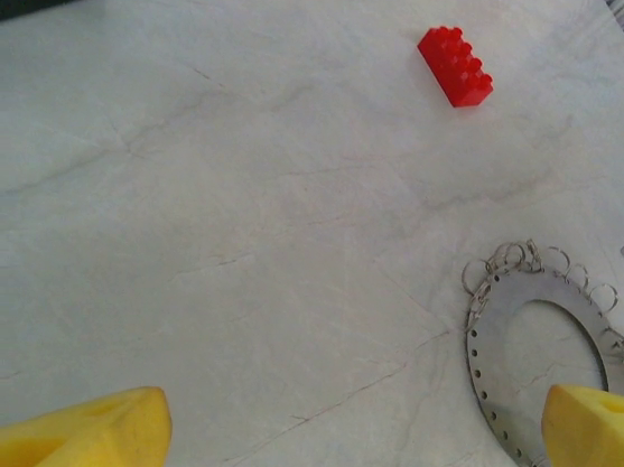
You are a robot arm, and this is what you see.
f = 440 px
Operator: Along the approach direction, how far must the gripper still advance to reach the small red toy block (cm)?
Robot: 30.3 centimeters
Operator: Sideways distance, fingertips to the small red toy block (cm)?
Robot: right 7.6 centimeters
